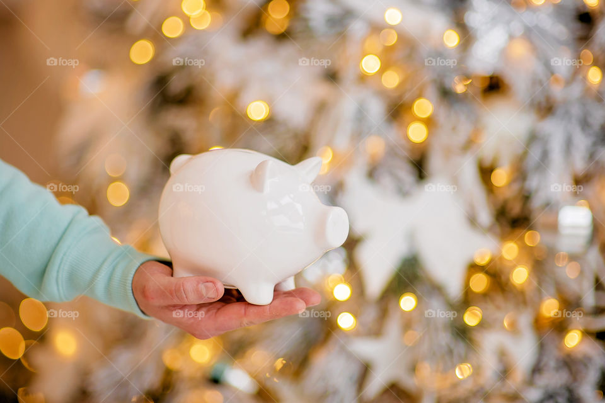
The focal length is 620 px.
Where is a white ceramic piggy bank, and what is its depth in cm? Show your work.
Location: (246, 220)
Edges: (159, 205), (346, 235)
Apparent size = √((346 − 159)² + (235 − 205)²) = 189 px
Actual size ≈ 17.0 cm
Depth = focal length × actual size / apparent size = 620 × 17.0 / 189 = 55.8 cm
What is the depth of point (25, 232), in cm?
62.9
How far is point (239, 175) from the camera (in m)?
0.558
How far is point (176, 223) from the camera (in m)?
0.568
